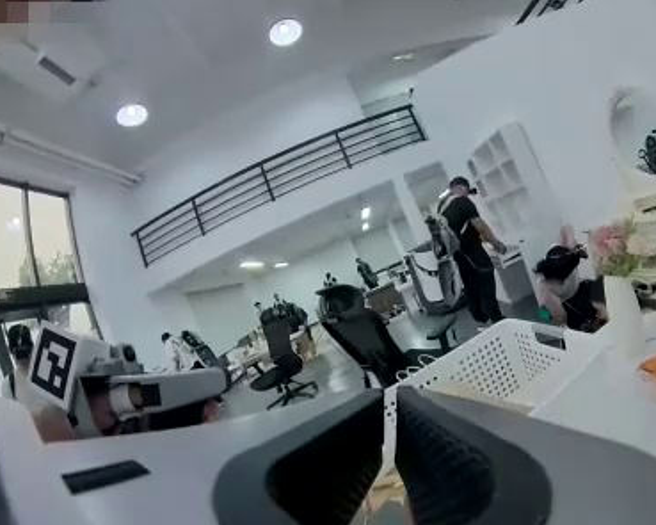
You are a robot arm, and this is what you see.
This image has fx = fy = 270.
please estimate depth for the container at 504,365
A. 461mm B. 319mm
A. 461mm
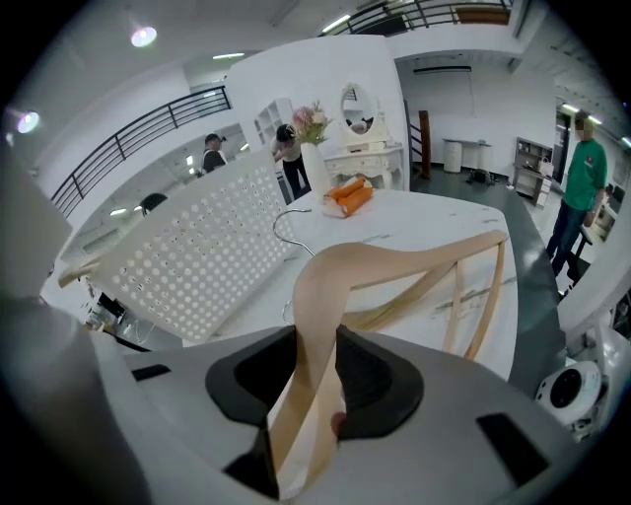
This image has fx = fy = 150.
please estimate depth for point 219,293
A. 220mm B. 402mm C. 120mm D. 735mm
A. 220mm
